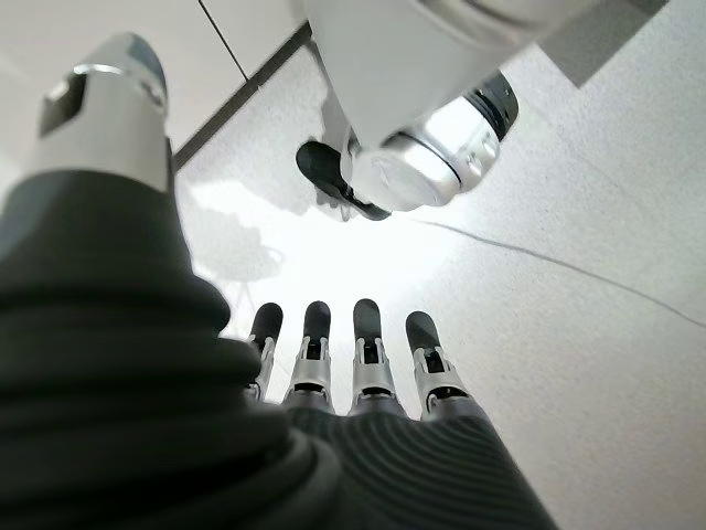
I'm wondering how far pixel (199, 212) is from pixel (599, 179). Measure in cm. No need to be exact. Don't use digits.
Sixty-six centimetres
Could you estimate how far pixel (402, 353) is from the camera? Measure in cm. No need to be exact. Don't use digits.
Fifty-seven centimetres
Please report the distance between the lens and pixel (199, 212). Measure in cm. No need to be exact. Don't use digits.
Fifty-one centimetres
Give me the depth of pixel (599, 179). Measure in cm. No need to be exact. Don't use digits.
Fifty-four centimetres
From this vantage point, how far off is pixel (440, 329)? Measure in cm. No need to be exact. Don't use digits.
Fifty-seven centimetres
